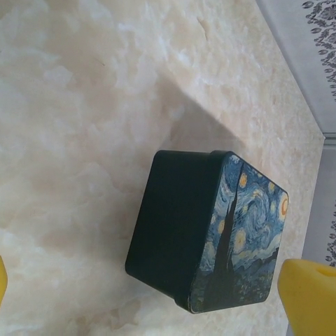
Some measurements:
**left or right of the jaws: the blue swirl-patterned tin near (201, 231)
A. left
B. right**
B. right

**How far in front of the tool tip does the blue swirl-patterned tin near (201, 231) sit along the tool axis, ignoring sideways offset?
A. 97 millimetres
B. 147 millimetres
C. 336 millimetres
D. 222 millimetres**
A. 97 millimetres

